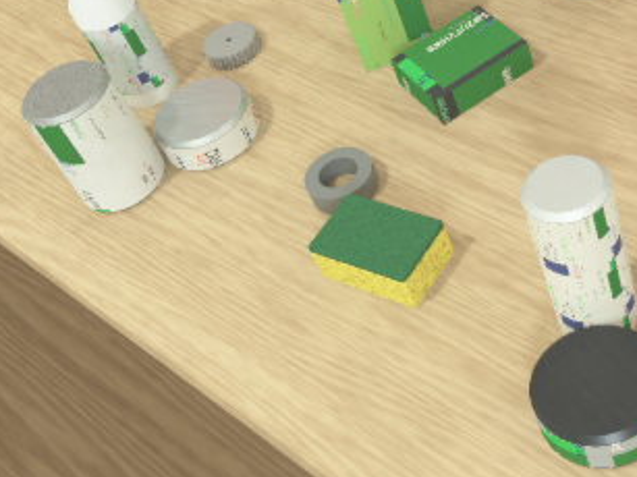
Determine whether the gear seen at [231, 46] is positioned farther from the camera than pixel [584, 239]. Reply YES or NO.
YES
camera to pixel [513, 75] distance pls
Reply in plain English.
90.4 cm or so.
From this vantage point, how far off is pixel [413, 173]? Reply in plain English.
Pixel [413, 173] sits about 87.8 cm away.
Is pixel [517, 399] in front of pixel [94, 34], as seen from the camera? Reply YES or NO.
YES
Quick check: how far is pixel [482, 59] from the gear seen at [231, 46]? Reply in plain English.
Estimated: 25.7 cm.
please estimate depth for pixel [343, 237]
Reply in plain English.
That's 80.8 cm.
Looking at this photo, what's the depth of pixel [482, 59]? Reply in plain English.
89.5 cm from the camera.
